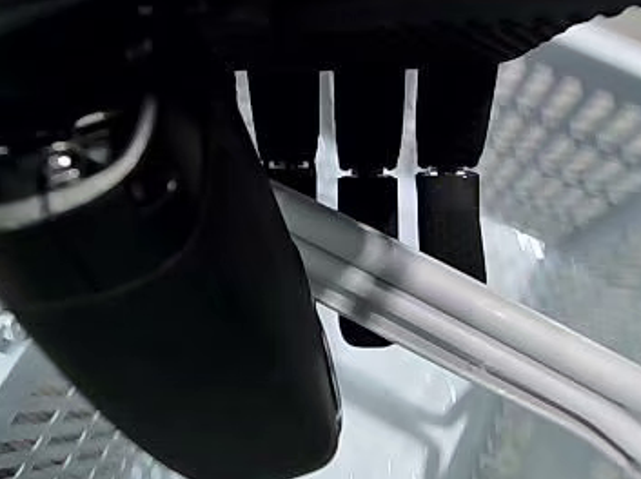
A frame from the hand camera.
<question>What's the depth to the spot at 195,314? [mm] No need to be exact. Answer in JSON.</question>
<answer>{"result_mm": 62}</answer>
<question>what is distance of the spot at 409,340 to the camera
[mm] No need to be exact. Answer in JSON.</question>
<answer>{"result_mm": 99}</answer>
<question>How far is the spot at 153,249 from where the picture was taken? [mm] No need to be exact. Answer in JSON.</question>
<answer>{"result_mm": 56}</answer>
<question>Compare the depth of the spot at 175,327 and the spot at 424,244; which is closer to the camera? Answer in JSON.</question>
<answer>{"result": "spot at 175,327"}</answer>
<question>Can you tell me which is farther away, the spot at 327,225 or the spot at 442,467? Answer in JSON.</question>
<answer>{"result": "spot at 442,467"}</answer>
